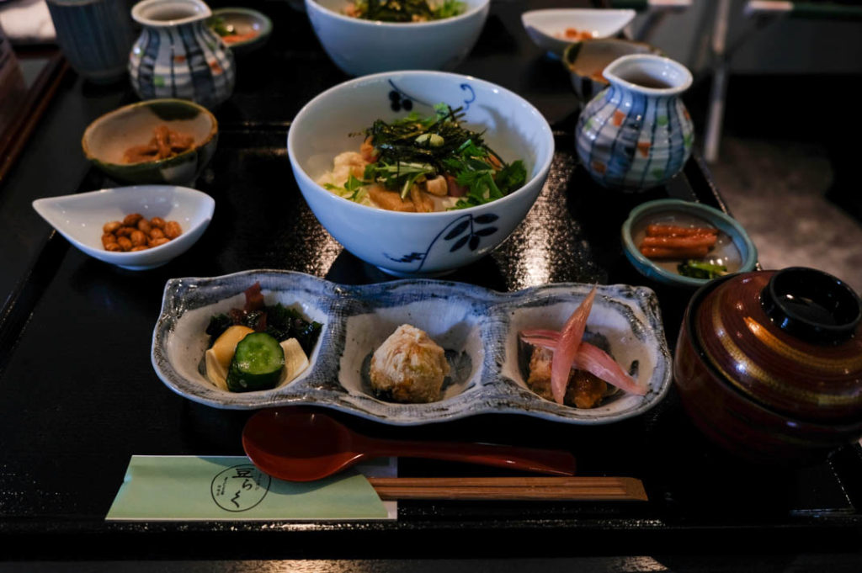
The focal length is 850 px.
From where the picture was taken, the red lacquer spoon @ (346,448) is about 0.44 meters away.
By my estimate, the blue and white ceramic pitcher @ (637,125) is 0.57 meters from the camera.
Comparing how far the wooden chopstick @ (510,490) and point (362,173) are from the camera, the nearer is the wooden chopstick @ (510,490).
The distance between the lens and point (480,101) is 0.59 meters.
The camera sees point (849,351) at a depth of 0.40 meters.
The camera is separated from point (502,371) by 0.46 meters.
